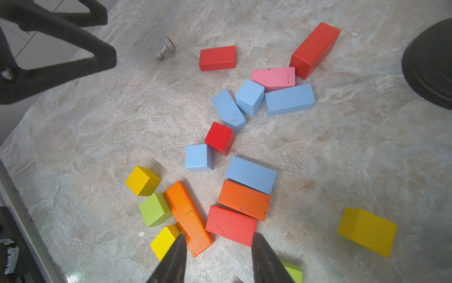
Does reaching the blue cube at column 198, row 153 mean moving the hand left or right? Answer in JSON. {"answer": "left"}
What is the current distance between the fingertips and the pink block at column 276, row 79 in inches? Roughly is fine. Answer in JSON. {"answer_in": 9}
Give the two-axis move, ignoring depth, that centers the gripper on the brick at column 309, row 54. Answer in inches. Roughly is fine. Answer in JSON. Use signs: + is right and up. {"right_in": 5, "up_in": 4}
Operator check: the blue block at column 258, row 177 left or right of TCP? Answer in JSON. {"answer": "right"}
